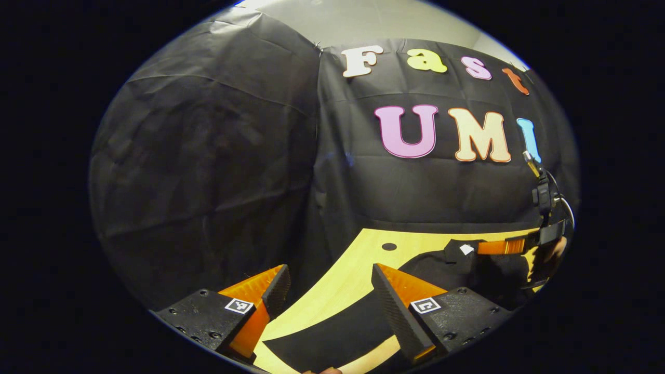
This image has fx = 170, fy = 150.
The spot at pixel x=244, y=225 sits 41.0 cm from the camera.
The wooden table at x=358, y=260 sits 43.0 cm from the camera.
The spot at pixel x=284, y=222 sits 61.3 cm from the camera.
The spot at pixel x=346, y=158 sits 86.4 cm from the camera.
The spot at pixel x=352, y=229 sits 92.8 cm from the camera.
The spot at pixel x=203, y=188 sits 29.1 cm from the camera.
